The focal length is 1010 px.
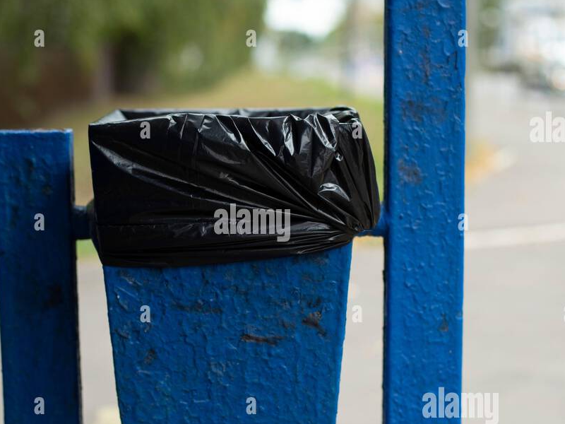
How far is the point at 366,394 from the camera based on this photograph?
532 centimetres

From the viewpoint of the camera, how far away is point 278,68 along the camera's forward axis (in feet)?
150

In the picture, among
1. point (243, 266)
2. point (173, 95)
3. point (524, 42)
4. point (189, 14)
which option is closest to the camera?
point (243, 266)

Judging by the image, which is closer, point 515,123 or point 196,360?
point 196,360

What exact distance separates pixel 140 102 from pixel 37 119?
6208mm

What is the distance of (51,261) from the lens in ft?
9.39

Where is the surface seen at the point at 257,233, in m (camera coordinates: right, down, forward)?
(-0.06, 0.05, 2.58)

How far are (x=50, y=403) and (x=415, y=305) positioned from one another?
3.54 ft

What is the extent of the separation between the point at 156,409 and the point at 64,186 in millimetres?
690

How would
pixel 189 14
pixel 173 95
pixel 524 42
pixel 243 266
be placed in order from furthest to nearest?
pixel 524 42, pixel 173 95, pixel 189 14, pixel 243 266

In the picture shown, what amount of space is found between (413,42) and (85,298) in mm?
5367

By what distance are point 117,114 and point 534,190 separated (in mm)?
9181

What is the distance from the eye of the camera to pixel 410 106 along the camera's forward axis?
279cm

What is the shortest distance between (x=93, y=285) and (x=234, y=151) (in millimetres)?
5779

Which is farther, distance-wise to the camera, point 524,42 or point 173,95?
point 524,42

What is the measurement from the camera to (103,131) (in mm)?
2526

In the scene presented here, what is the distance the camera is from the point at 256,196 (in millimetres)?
2574

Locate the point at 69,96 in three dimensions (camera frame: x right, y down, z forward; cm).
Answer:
(-472, -256, 2245)

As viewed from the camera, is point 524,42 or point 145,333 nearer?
point 145,333

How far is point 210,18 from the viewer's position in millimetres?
17050

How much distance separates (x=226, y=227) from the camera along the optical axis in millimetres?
2570

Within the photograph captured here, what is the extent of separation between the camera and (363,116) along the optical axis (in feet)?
61.3

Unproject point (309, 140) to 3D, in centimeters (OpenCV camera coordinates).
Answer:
(7, -18, 258)
